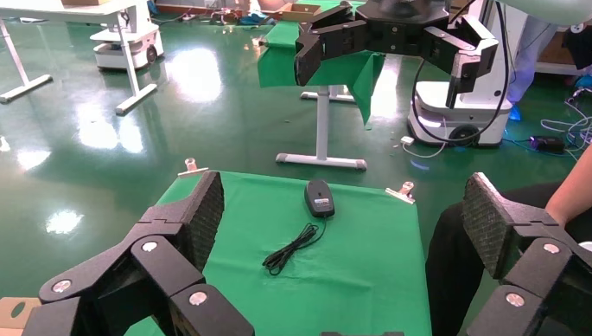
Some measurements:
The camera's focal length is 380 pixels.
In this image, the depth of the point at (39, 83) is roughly 299.8 centimeters.
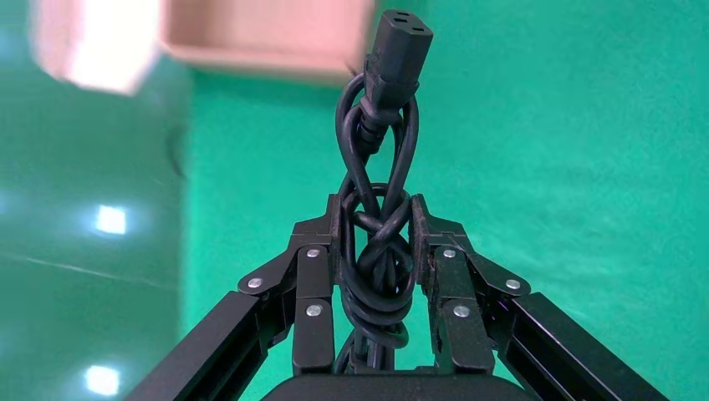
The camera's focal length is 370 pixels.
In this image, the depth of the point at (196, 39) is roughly 34.7 centimeters.
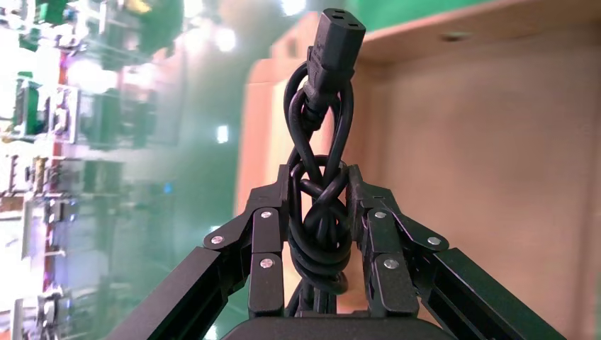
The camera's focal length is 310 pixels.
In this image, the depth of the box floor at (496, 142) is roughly 22.9 centimeters.
